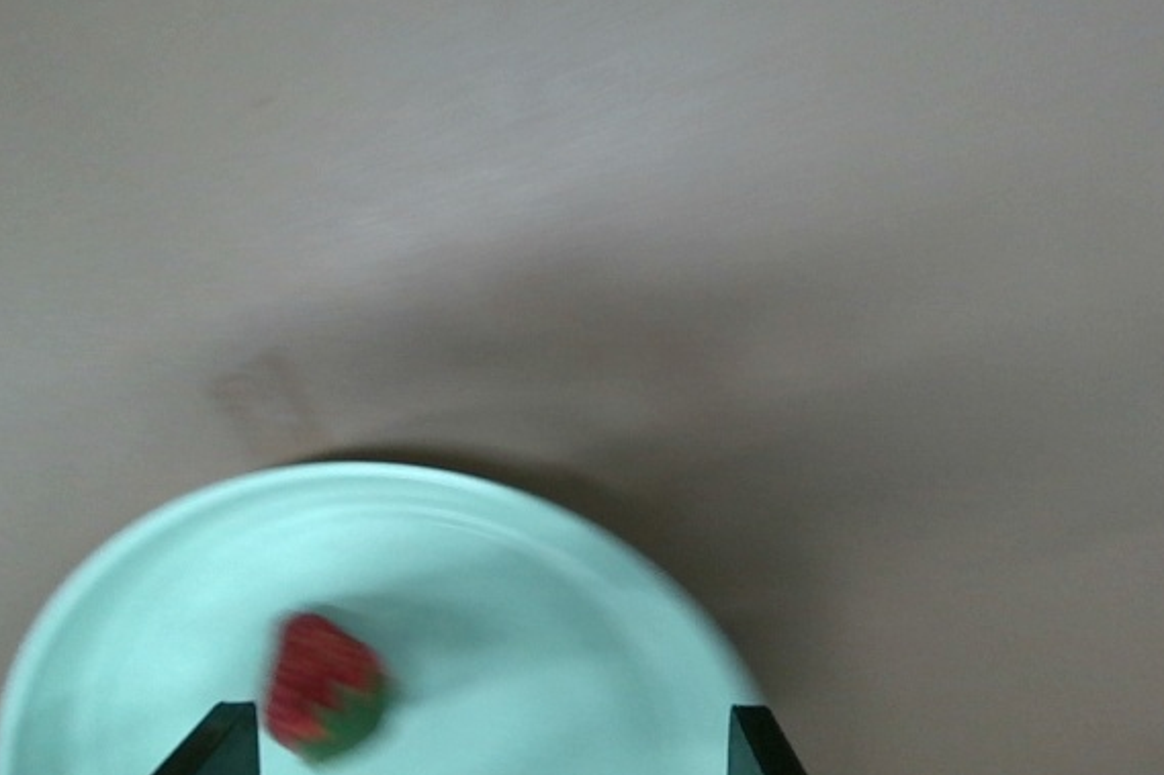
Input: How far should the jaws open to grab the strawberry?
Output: 3.1 cm
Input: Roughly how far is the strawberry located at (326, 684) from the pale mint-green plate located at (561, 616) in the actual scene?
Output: 6.1 cm
